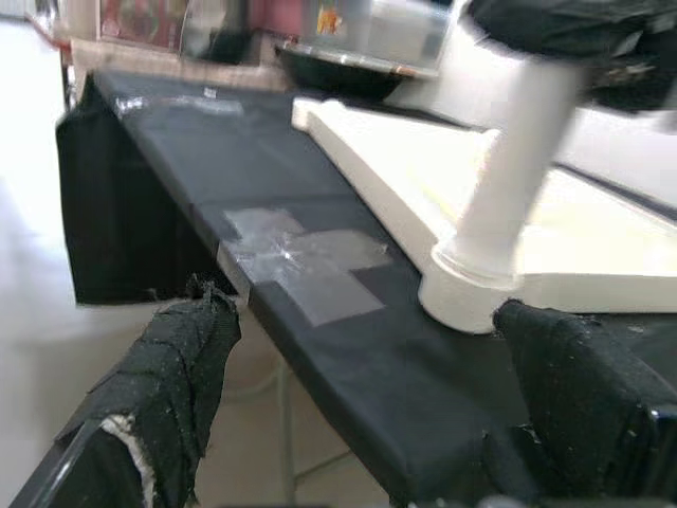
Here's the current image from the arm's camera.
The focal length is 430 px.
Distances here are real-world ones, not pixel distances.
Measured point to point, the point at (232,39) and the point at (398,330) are 102.5 centimetres apart.
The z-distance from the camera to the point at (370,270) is 29.1 centimetres.
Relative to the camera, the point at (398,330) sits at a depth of 23.8 centimetres.
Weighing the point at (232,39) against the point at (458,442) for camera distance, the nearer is the point at (458,442).
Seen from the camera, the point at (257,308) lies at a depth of 25.7 centimetres.
